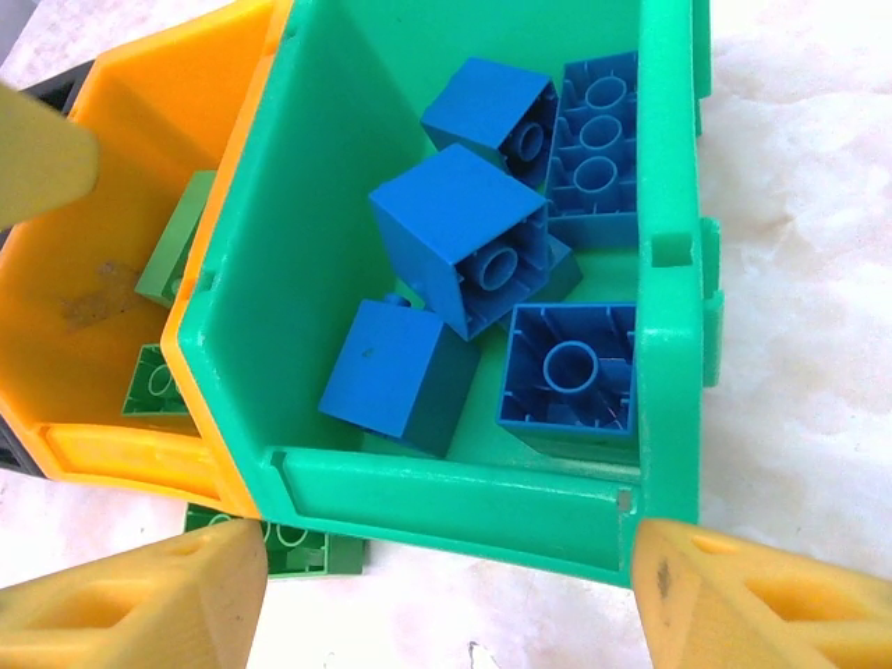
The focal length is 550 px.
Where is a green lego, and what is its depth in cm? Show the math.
Pixel: (159, 282)
Opposite edges: (152, 298), (215, 171)
Size in pixels = √((215 - 152)² + (298 - 171)²) = 142 px
True size ≈ 6.4 cm
Depth = focal length · true size / size in pixels = 550 · 6.4 / 142 = 24.8 cm
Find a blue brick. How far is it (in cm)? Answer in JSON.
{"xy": [463, 226], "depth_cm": 13.7}
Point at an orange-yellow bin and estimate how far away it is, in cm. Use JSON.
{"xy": [169, 101], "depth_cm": 24.3}
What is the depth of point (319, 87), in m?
0.172
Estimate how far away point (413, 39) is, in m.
0.194
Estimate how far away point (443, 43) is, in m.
0.195
